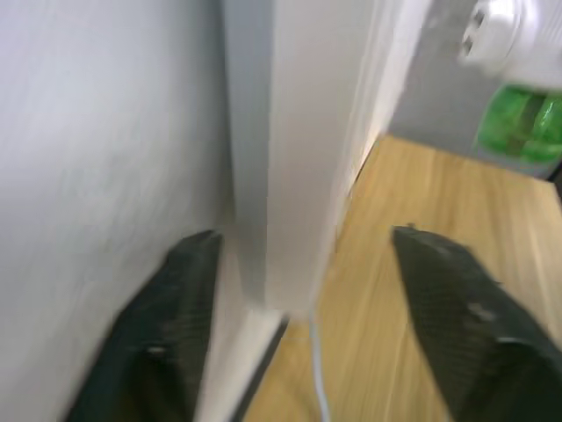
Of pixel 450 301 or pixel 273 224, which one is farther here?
pixel 273 224

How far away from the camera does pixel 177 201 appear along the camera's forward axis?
0.096 meters

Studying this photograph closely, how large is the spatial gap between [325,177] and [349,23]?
3.9 centimetres

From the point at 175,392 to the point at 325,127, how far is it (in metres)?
0.065

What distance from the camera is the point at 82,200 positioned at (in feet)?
0.231

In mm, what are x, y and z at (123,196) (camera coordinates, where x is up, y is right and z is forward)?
(3, -36, 78)

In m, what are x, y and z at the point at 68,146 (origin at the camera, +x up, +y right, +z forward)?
(0.012, -0.040, 0.064)

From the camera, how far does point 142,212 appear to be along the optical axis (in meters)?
0.085

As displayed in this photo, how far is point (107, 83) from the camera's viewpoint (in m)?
0.066

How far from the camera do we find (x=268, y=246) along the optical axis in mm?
102

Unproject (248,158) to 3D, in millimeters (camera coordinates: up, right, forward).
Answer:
(12, -8, 83)

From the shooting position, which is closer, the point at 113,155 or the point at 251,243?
the point at 113,155

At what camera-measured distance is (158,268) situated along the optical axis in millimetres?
72

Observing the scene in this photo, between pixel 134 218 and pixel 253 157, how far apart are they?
32 mm

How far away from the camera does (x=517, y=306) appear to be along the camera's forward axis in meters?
0.065

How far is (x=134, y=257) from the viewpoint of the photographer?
0.087 m

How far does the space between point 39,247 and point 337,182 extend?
7.0cm

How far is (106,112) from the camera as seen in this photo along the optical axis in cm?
6.8

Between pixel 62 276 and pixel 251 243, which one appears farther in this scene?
pixel 251 243
